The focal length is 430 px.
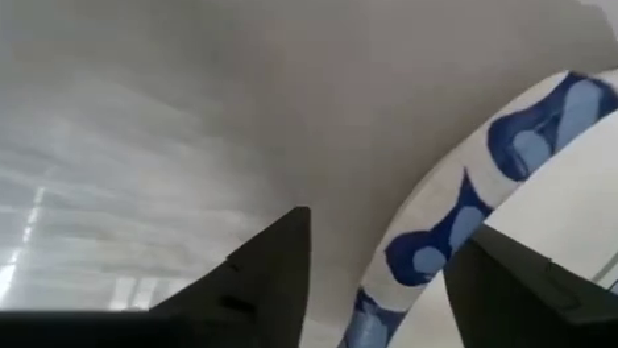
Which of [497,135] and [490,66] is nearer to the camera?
[497,135]

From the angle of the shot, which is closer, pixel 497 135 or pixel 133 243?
pixel 497 135

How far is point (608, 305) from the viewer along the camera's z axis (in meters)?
0.058

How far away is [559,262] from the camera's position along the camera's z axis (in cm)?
15.8

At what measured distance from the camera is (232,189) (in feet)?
0.344

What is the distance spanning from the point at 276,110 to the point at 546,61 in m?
0.075

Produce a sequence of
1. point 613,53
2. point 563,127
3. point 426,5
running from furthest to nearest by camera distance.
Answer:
point 613,53 > point 426,5 > point 563,127

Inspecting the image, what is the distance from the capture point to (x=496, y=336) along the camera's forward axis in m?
0.074

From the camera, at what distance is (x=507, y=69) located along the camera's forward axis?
4.27 inches

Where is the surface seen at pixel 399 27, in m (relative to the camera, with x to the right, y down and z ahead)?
(0.021, -0.033, 0.094)

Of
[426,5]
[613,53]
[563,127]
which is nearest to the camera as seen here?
[563,127]

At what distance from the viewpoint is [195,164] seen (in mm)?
98

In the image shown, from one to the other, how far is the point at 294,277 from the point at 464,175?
0.124ft

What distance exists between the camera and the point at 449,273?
95 mm

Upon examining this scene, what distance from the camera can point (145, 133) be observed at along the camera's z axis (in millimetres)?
91

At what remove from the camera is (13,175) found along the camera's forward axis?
0.088 metres

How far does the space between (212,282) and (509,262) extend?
0.050 m

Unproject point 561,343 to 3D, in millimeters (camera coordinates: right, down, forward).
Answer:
(34, 23, 56)

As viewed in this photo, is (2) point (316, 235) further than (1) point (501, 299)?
Yes

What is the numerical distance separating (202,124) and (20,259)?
51mm

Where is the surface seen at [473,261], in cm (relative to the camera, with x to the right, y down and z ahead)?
(3.2, 1.7, 8.2)

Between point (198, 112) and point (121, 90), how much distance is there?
0.050 feet

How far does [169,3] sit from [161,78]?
15 millimetres
